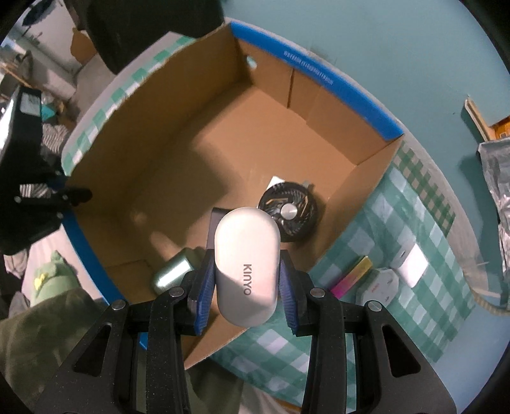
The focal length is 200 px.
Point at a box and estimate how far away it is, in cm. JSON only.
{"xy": [241, 108], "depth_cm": 25.5}
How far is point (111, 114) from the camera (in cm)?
14.8
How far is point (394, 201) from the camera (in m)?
0.225
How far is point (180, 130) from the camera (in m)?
0.258
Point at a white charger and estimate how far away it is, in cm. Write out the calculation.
Location: (247, 238)
Opposite edges: (216, 267), (279, 267)
Size in the image = 279 - 216 = 63 px
Physical size: about 3.4 cm
Depth = focal length * physical size / size in the image = 200 * 3.4 / 63 = 10.8 cm
